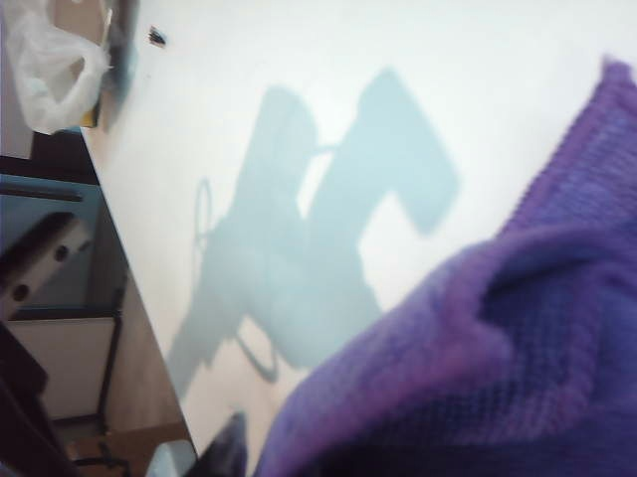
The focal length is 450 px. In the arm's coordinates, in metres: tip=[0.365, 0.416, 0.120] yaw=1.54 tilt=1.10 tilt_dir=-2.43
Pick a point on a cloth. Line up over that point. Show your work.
Cloth: at (501, 372)
Where the gripper would land: (463, 390)
Gap right in the image ≈ 0.012 m
Gap up in the image ≈ 0.006 m
Image right, in the arm's axes = (cos(yaw), sin(yaw)) = (cos(1.54), sin(1.54)) = (0.031, 1.000)
Image up, in the arm's axes = (-sin(yaw), cos(yaw)) = (-1.000, 0.031)
Move = gap right × image right + gap up × image up = 0.012 × (0.031, 1.000) + 0.006 × (-1.000, 0.031) = (-0.006, 0.012) m
New position = tip + move = (0.365, 0.416) + (-0.006, 0.012) = (0.359, 0.428) m
Distance to move = √((-0.006)² + 0.012²) = 0.013 m
Already lined up (within 0.02 m)? 0.013 < 0.02, so yes
